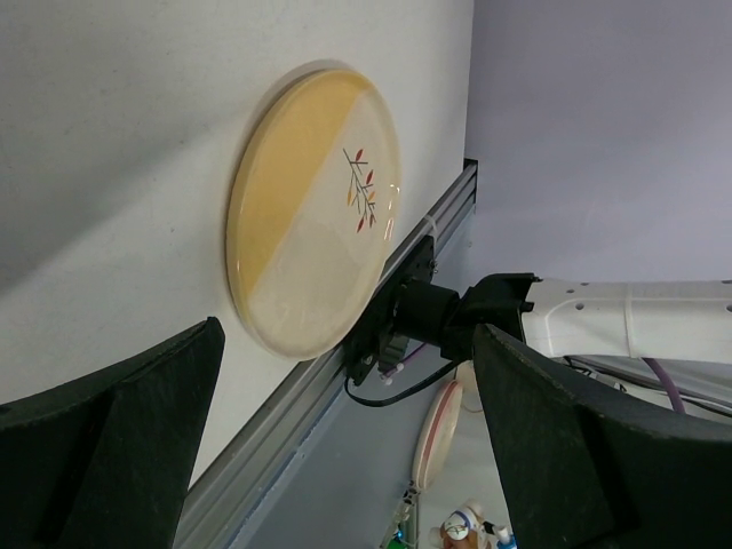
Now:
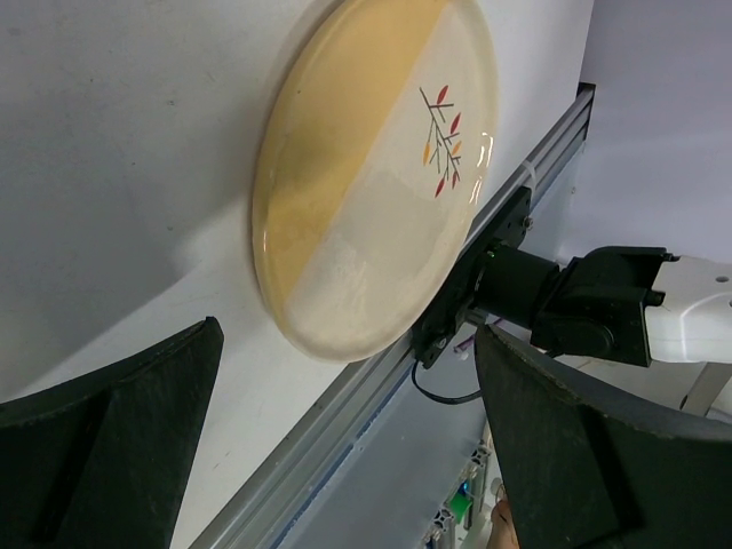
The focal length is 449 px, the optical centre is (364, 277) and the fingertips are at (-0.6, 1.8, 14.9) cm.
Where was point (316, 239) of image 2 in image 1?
[270, 255]
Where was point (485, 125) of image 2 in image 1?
[392, 179]
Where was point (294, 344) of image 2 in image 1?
[253, 338]
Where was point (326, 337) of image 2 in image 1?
[277, 338]
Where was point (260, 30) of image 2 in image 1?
[227, 116]
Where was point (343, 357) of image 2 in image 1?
[291, 356]
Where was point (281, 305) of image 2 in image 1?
[245, 305]
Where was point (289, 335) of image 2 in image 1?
[250, 330]
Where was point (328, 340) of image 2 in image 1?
[279, 340]
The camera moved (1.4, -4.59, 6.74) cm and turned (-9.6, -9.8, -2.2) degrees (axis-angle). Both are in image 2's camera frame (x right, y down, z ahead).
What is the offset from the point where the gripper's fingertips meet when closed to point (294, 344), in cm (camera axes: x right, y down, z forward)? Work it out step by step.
Match in image 1: (253, 338)
Lens distortion: small
Corrected for the turn = (253, 338) rotated by (9.6, 9.8, 2.2) degrees = (332, 259)
Shift in y = 259 − 344 = -85 px
Pixels from centre = 259 − 277 = -18 px
Depth = (focal length × move down − pixels from centre × move ahead) ÷ shift = (449 × (-4.59) − (-18) × 6.74) ÷ (-85) = (-2060.91 − (-121.32)) ÷ (-85) = -1939.59 ÷ (-85) = 22.8 cm
Right of the camera = (x − centre x) × depth ÷ focal length = (294 − 364) × 22.8 ÷ 449 = -3.6 cm
Down from the camera = (y − centre y) × depth ÷ focal length = (344 − 277) × 22.8 ÷ 449 = 3.4 cm
From the fingertips = (right, down, depth) − fingertips = (-3.6, 3.4, 22.8) − (-0.6, 1.8, 14.9) = (-3.0, 1.6, 7.9) cm
Between the fingers? no
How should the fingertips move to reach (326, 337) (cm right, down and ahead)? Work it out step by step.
Match in image 1: (277, 338)
Lens distortion: small
Corrected for the turn = (277, 338) rotated by (9.6, 9.8, 2.2) degrees = (355, 260)
Shift in y = 260 − 337 = -77 px
Pixels from centre = 260 − 277 = -17 px
Depth = (focal length × move down − pixels from centre × move ahead) ÷ shift = (449 × (-4.59) − (-17) × 6.74) ÷ (-77) = (-2060.91 − (-114.58)) ÷ (-77) = -1946.33 ÷ (-77) = 25.3 cm
Right of the camera = (x − centre x) × depth ÷ focal length = (326 − 364) × 25.3 ÷ 449 = -2.1 cm
Down from the camera = (y − centre y) × depth ÷ focal length = (337 − 277) × 25.3 ÷ 449 = 3.4 cm
From the fingertips = (right, down, depth) − fingertips = (-2.1, 3.4, 25.3) − (-0.6, 1.8, 14.9) = (-1.5, 1.6, 10.4) cm
Between the fingers? no
